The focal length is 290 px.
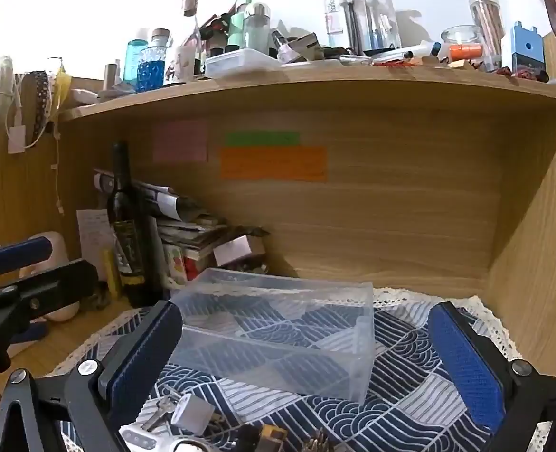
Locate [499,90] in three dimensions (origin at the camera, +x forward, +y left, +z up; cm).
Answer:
(20.4, -21.4, 13.5)

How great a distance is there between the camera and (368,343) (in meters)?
0.272

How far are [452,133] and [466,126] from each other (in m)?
0.029

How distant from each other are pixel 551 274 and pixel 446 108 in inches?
11.12

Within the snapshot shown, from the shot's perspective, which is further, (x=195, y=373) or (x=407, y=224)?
(x=407, y=224)

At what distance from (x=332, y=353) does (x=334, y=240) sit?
283 millimetres

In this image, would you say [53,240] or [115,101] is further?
[53,240]

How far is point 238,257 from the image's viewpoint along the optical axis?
0.505 m

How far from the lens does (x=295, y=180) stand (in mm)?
516

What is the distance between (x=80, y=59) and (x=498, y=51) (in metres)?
1.023

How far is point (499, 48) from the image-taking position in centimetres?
26.6

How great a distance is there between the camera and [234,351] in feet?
0.956

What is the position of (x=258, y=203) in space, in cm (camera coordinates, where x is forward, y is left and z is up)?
(55.0, 3.8, 4.1)

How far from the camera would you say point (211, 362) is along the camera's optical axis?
0.311 meters

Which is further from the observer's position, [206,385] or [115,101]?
[115,101]

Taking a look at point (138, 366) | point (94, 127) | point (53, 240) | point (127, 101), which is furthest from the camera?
point (94, 127)

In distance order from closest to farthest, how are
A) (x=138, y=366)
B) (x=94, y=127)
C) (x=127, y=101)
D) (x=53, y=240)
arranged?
(x=138, y=366)
(x=127, y=101)
(x=53, y=240)
(x=94, y=127)

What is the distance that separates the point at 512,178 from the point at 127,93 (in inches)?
24.74

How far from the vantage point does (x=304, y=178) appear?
50.9 cm

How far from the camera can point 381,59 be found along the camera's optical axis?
0.256m

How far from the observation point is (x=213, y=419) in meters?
0.250

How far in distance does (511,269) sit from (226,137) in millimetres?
543

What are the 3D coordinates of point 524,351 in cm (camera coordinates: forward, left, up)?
(25.0, -31.2, -16.4)
